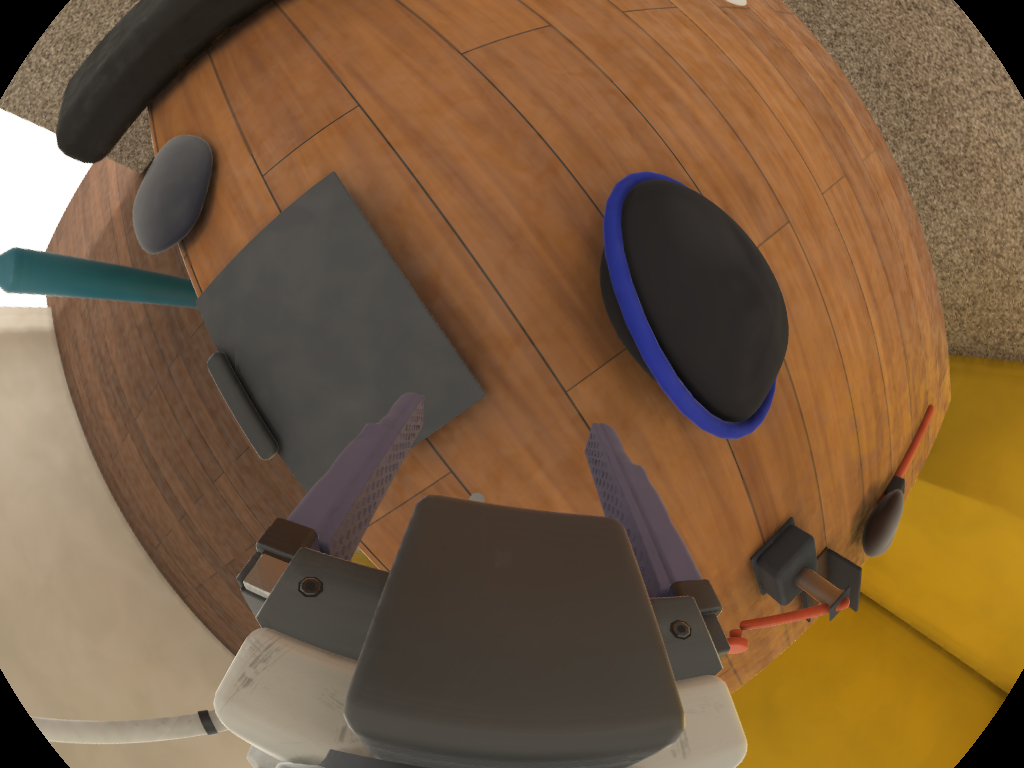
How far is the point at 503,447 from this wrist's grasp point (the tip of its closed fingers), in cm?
18.7

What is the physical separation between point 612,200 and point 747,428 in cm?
24.3

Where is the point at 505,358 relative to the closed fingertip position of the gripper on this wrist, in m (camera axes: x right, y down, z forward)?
(-0.004, -0.044, 0.173)

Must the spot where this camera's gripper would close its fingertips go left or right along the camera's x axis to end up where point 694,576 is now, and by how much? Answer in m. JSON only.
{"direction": "right", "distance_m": 0.051}

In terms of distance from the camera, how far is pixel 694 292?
235mm

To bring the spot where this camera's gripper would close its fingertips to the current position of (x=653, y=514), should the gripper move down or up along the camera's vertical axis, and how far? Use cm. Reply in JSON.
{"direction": "down", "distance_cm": 2.2}

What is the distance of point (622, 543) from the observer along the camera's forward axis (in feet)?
0.143

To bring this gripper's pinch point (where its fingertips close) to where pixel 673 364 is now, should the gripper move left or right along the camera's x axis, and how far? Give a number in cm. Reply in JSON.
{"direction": "right", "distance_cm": 12.9}

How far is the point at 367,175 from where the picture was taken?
305 millimetres

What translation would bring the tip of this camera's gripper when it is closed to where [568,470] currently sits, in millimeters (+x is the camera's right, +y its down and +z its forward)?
(62, 71, 192)

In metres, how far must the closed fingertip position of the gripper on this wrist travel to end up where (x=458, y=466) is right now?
0.198

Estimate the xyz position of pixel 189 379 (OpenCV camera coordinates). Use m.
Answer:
(-1.263, -0.018, 0.975)

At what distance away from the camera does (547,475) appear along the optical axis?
1.173 ft

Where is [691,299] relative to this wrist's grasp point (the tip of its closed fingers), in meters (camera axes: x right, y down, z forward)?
(0.137, -0.083, 0.069)

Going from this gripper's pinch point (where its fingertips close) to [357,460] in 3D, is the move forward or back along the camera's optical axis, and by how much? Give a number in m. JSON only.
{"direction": "back", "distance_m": 0.065}

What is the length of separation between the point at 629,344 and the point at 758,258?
0.148 metres

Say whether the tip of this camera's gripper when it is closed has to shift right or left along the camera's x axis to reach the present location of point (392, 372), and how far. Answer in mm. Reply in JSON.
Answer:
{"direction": "left", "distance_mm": 100}

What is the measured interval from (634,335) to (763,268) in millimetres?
148

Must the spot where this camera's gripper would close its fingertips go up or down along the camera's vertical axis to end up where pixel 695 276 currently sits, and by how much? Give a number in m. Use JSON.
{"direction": "up", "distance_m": 0.100}

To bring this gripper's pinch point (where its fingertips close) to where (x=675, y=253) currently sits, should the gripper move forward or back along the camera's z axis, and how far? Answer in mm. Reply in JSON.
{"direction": "forward", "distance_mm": 64}
